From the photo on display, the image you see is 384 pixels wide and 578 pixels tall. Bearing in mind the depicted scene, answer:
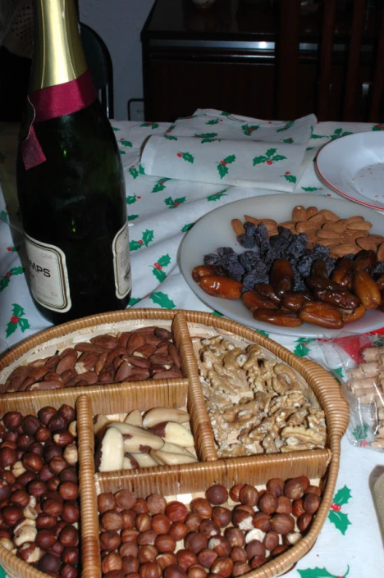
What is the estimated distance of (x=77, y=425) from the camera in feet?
1.73

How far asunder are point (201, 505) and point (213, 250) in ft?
1.25

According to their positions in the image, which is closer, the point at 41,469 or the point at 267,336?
the point at 41,469

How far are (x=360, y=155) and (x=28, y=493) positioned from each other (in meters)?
0.77

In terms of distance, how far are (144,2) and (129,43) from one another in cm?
16

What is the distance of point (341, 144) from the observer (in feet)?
3.32

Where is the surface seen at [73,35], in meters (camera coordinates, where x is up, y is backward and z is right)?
(0.25, -0.60, -0.12)

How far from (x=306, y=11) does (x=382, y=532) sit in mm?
1750

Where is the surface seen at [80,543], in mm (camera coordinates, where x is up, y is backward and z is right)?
(-193, -459, -85)

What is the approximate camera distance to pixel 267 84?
6.24ft

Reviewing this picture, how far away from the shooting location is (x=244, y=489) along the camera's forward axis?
508mm

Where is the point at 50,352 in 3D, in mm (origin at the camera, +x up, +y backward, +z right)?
(-66, -619, -145)

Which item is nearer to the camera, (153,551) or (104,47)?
(153,551)

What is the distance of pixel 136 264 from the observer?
821 mm

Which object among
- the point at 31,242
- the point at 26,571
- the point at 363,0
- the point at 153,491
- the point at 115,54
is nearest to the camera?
the point at 26,571

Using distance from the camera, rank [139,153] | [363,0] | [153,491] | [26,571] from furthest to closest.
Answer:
[363,0] → [139,153] → [153,491] → [26,571]

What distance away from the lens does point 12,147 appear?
39.9 inches

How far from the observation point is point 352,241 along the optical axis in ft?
2.66

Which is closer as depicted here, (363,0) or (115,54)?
(363,0)

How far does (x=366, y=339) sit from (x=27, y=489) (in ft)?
1.22

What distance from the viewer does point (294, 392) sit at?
578 millimetres

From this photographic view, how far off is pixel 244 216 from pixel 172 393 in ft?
1.19

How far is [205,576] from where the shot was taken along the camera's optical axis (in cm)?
45
